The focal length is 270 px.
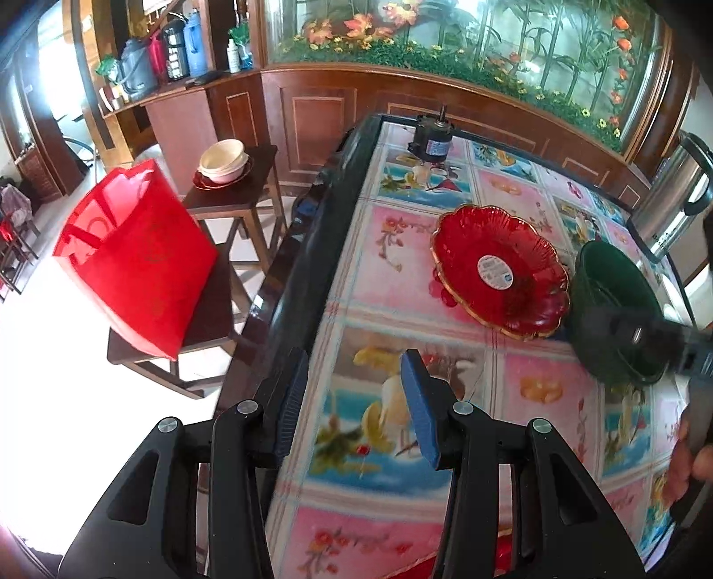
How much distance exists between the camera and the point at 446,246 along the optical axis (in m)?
0.250

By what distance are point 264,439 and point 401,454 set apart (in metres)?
0.139

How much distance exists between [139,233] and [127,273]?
59 millimetres

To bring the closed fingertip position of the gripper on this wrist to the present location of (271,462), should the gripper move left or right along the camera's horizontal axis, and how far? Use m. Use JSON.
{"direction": "left", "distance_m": 0.023}

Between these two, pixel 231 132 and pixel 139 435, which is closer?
pixel 139 435

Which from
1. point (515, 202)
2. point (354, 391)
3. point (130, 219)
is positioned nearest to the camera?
point (354, 391)

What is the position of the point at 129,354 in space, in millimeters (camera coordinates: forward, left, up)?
(454, 502, -142)

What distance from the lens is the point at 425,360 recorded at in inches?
8.21

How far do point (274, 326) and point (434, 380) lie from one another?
0.514 feet

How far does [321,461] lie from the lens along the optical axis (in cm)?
16.5

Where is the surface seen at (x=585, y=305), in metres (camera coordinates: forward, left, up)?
(0.178, -0.205, -0.012)

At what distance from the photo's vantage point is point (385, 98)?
34.97 inches

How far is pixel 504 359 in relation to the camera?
0.209 metres

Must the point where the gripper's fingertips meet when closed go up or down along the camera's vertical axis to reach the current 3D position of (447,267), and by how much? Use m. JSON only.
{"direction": "up", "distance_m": 0.056}

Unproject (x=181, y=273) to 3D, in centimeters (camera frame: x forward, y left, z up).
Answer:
(41.9, 30.6, 3.3)

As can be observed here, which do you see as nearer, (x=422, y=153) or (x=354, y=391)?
(x=354, y=391)

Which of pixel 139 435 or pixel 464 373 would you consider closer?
pixel 464 373

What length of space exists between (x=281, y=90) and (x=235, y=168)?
1.763 feet

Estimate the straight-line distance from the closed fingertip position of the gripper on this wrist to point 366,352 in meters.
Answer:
0.082

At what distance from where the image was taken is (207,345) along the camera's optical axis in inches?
19.22

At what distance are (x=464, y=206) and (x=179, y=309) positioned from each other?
0.486 meters

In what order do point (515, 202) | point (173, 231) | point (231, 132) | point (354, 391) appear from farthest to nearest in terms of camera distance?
point (231, 132), point (173, 231), point (515, 202), point (354, 391)

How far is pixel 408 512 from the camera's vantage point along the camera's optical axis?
0.144 metres

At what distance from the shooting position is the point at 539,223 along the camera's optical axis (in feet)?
1.021

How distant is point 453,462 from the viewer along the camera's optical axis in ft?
0.207

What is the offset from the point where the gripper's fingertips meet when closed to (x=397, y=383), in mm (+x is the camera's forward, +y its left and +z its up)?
(68, -34, -35)

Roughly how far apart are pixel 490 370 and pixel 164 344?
1.637 ft
